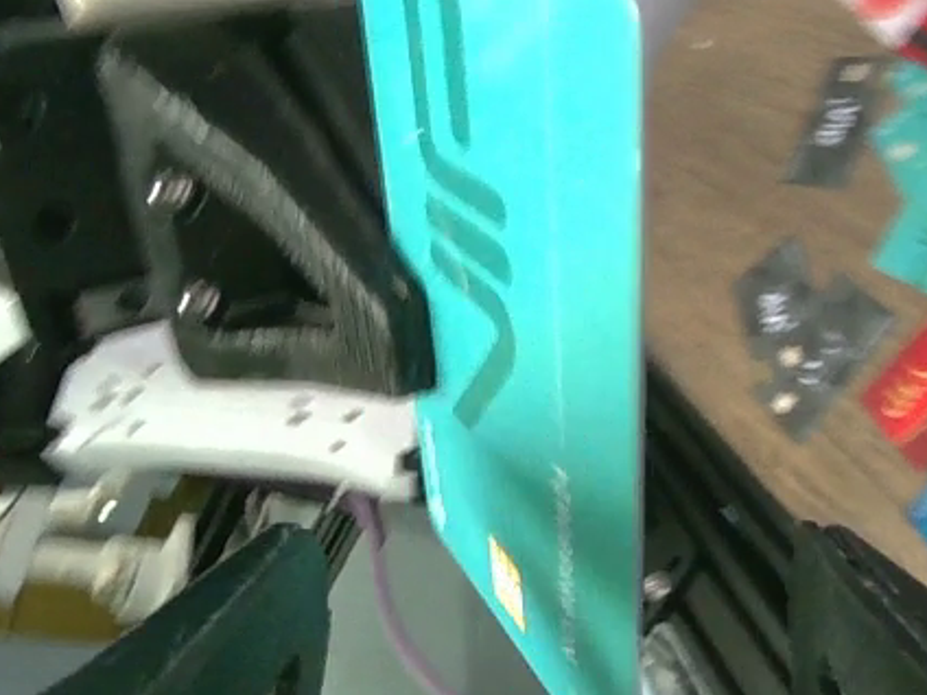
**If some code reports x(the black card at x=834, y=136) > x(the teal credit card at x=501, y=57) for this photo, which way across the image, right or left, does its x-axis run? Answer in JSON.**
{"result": "right"}

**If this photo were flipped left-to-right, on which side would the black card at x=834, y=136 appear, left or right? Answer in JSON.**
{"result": "left"}

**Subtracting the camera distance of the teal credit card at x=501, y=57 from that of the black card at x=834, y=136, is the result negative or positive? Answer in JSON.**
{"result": "positive"}

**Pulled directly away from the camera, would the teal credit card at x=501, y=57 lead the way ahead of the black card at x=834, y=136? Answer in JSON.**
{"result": "no"}

